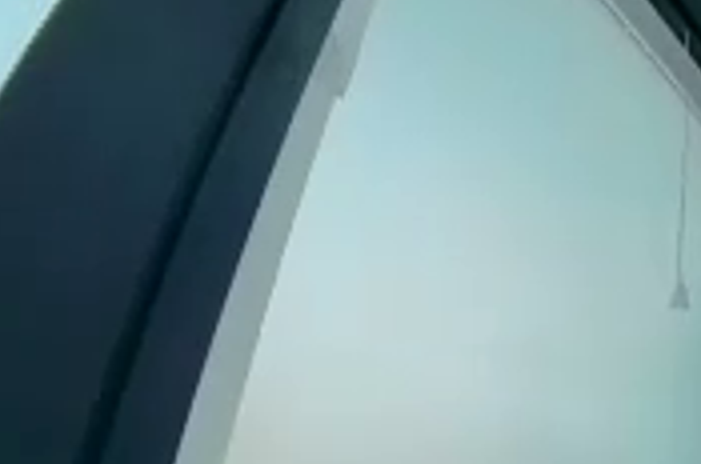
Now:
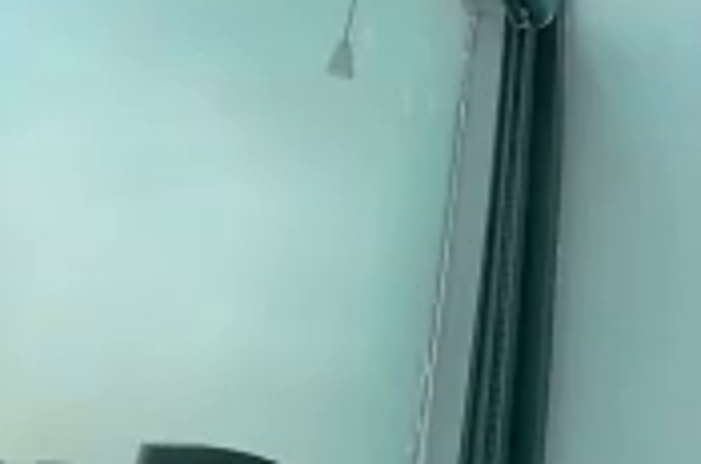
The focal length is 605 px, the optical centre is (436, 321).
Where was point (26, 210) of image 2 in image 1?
[507, 413]
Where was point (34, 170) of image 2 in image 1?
[507, 387]
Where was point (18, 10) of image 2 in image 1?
[482, 286]
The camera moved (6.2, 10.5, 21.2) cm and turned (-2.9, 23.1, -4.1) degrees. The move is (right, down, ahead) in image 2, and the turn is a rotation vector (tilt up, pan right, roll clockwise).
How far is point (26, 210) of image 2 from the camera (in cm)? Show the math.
Match in image 1: (507, 413)
Lens distortion: too large to triangulate
Estimated depth ≈ 27.3 cm
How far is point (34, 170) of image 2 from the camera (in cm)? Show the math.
Match in image 1: (507, 387)
Lens distortion: too large to triangulate
Estimated depth ≈ 27.6 cm
